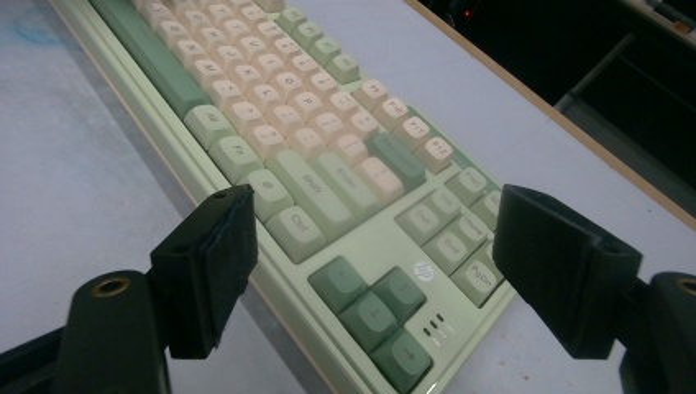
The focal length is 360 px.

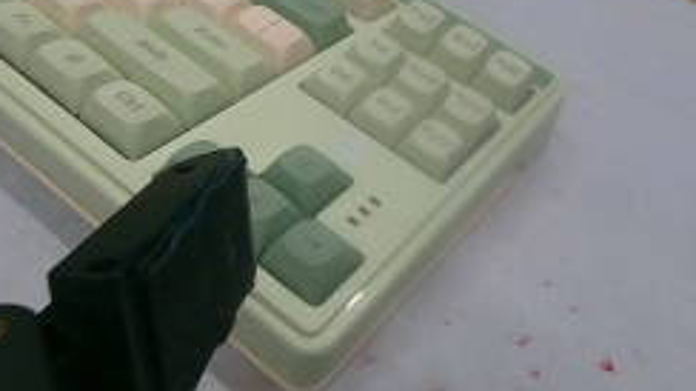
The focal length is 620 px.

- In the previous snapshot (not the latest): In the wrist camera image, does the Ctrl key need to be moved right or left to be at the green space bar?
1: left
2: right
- 1
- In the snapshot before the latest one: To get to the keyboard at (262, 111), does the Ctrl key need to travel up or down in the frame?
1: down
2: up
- 2
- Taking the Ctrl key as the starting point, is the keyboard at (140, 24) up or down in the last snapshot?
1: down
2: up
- 2
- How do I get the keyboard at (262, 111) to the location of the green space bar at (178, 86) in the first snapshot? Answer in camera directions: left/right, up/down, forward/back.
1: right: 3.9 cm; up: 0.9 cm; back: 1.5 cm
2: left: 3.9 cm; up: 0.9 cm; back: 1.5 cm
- 2
